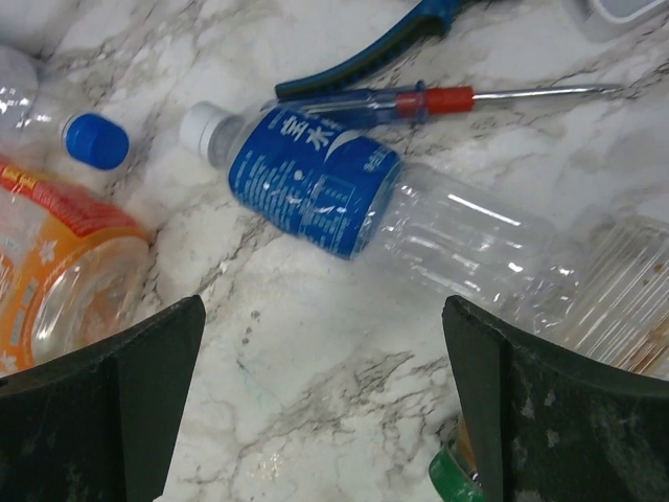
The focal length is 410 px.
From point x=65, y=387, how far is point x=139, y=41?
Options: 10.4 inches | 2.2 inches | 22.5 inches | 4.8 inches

10.4 inches

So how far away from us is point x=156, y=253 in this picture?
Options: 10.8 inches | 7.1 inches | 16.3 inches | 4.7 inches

10.8 inches

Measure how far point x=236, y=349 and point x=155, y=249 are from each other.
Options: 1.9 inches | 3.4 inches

3.4 inches

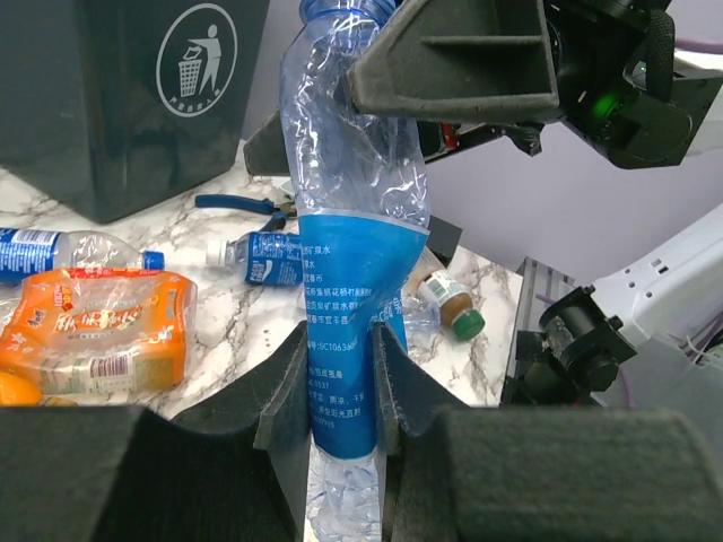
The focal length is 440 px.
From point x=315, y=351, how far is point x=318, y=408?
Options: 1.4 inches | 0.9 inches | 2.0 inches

1.4 inches

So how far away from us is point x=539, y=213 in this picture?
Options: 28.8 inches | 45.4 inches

28.8 inches

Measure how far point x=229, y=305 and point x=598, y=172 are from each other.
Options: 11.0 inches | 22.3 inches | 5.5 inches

22.3 inches

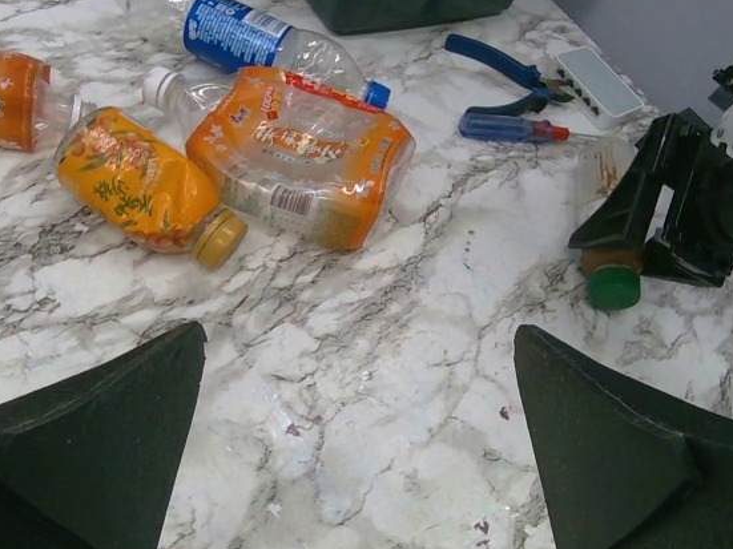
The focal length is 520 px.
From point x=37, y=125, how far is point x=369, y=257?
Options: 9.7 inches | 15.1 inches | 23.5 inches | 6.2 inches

9.7 inches

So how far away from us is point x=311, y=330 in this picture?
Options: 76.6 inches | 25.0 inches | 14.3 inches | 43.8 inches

14.3 inches

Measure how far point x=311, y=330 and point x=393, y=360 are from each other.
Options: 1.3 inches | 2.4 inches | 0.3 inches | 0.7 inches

2.4 inches

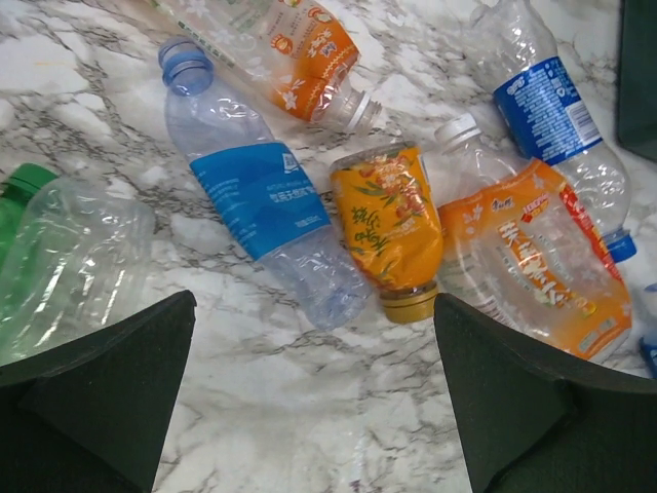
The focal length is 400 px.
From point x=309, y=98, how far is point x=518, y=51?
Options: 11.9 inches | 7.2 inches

7.2 inches

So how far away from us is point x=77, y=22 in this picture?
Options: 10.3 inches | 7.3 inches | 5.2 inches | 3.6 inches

10.3 inches

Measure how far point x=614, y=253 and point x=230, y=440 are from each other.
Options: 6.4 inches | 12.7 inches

12.7 inches

